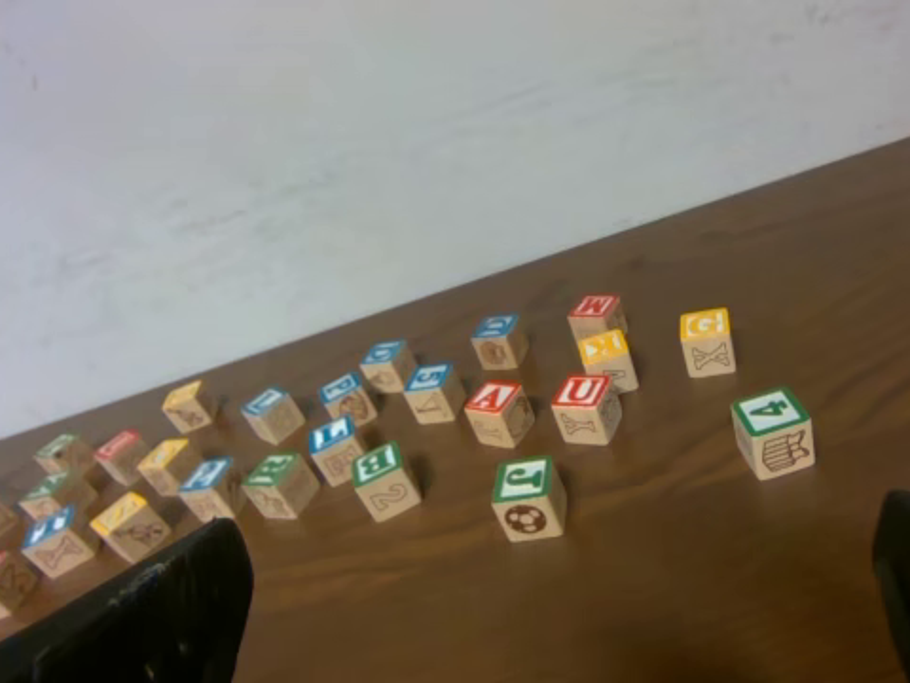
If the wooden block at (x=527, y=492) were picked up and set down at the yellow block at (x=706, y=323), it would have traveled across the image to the right.
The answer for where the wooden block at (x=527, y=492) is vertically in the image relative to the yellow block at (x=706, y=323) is down.
